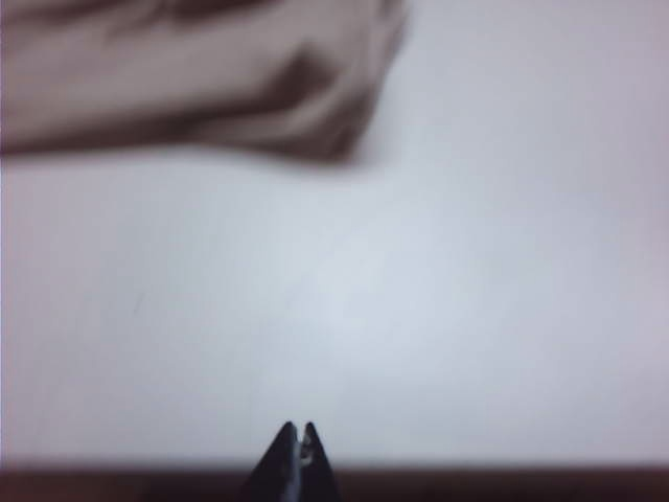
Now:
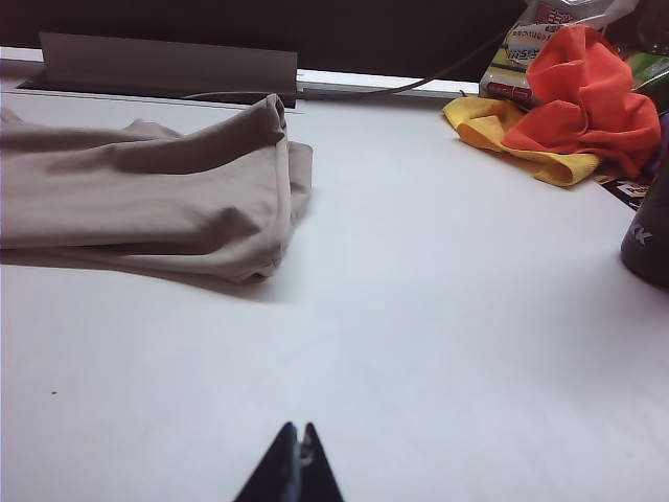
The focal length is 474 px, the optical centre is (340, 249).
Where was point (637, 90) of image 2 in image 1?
out of view
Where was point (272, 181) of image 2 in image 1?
[349, 8]
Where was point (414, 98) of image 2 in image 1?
out of view
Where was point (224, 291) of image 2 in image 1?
[307, 157]
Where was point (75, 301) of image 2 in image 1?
[152, 185]
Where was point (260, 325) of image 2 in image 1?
[352, 195]
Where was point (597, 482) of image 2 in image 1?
out of view
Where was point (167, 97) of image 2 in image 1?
out of view
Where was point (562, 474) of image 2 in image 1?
out of view
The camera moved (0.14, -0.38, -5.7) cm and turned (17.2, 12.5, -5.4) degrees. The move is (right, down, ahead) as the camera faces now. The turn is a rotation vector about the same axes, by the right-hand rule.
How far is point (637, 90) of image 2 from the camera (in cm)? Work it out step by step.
In image 1: out of view, so can't triangulate
Estimated depth ~ 61.6 cm
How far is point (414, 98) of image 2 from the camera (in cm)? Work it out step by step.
In image 1: out of view, so can't triangulate
Estimated depth ~ 79.4 cm
